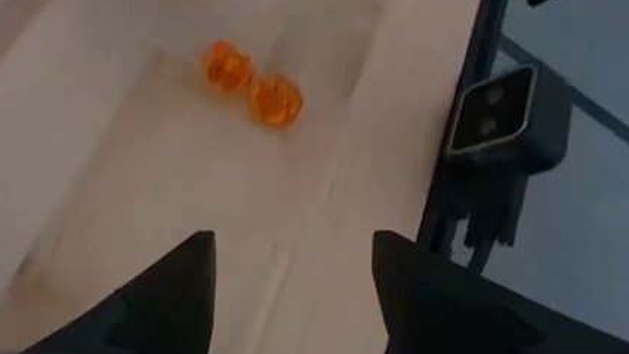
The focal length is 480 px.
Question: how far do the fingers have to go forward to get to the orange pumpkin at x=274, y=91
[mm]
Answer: about 123 mm

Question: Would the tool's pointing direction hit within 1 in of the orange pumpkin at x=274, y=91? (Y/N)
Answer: Y

